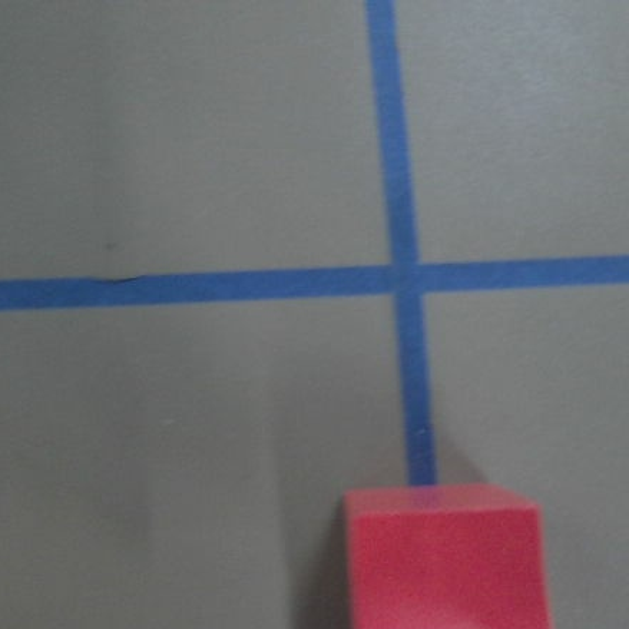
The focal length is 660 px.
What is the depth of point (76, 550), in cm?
22.1
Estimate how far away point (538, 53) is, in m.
0.25
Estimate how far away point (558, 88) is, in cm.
24.9
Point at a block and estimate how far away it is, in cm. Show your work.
Position in the image: (429, 579)
Endpoints: (352, 594), (544, 583)
Apparent size = √((544 - 352)² + (594 - 583)²) = 192 px
Physical size ≈ 5.2 cm
Distance from the camera = focal length × physical size / apparent size = 660 × 5.2 / 192 = 17.9 cm
